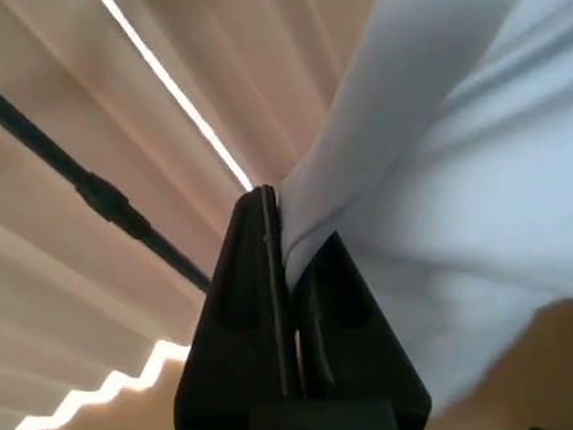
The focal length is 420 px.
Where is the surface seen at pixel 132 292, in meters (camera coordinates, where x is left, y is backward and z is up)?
(0.326, -0.850, -0.163)

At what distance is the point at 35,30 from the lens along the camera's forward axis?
46.1cm

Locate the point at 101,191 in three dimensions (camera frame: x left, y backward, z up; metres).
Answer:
(0.175, -0.379, 0.023)

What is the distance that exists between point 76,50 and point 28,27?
55mm

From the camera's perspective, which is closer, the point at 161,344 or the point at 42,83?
the point at 42,83

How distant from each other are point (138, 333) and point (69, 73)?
0.66 meters

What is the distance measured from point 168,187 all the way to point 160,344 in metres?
0.53

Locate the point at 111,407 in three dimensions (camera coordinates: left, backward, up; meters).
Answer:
(0.504, -1.148, -0.558)

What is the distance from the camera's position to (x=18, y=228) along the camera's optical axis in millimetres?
640

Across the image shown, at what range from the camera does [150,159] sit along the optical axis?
0.64 metres

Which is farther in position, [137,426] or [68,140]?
[137,426]

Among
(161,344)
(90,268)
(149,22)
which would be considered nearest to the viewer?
(149,22)

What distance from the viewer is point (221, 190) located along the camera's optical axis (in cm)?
75.1

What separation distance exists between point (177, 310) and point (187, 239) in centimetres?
22.8

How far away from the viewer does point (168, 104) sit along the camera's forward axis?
588 mm

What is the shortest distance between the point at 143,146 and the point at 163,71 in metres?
0.12

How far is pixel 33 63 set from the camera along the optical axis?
48.4 cm

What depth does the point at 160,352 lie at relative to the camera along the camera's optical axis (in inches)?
42.11

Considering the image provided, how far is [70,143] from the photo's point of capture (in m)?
0.58

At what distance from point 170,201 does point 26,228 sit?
24.2 centimetres

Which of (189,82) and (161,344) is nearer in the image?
(189,82)

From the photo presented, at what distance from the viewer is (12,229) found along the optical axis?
63.9 cm

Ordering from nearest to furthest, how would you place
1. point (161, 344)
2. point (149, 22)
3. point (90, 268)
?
point (149, 22) → point (90, 268) → point (161, 344)
